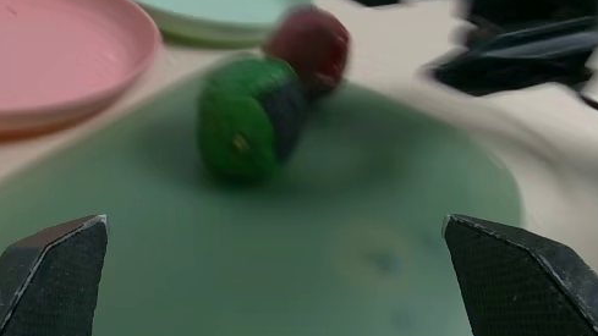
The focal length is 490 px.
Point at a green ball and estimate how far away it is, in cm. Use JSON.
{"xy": [252, 109], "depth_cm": 21.1}
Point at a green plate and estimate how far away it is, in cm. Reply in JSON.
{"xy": [247, 4], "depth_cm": 44.5}
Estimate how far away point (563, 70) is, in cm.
19.4
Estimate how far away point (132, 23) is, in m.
0.33
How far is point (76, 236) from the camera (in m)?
0.09
